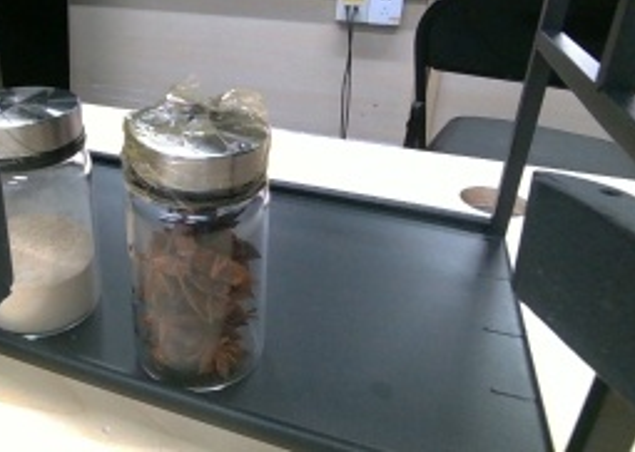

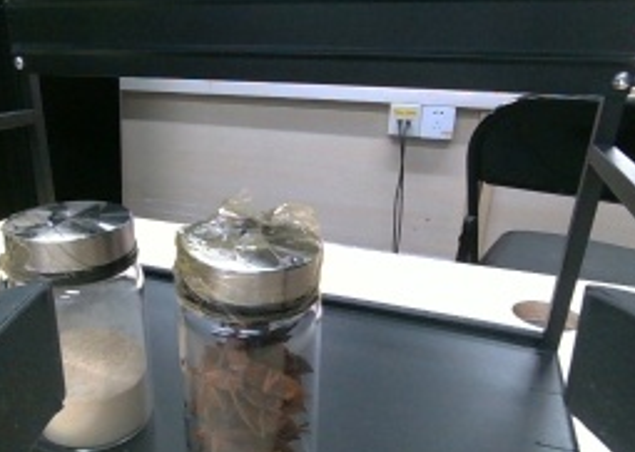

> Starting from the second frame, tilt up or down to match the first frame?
down
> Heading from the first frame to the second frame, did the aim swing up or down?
up
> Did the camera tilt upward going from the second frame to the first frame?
no
